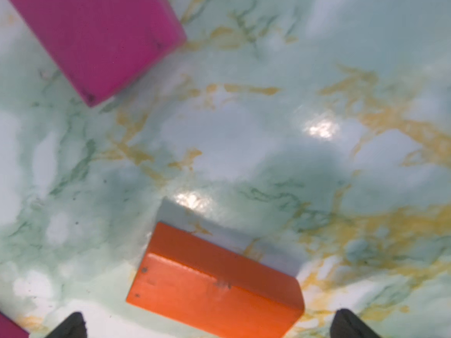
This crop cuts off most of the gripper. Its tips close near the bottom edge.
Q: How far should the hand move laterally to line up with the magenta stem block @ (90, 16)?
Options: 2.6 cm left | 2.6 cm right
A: 2.6 cm left
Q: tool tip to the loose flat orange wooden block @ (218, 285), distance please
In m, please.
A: 0.018 m
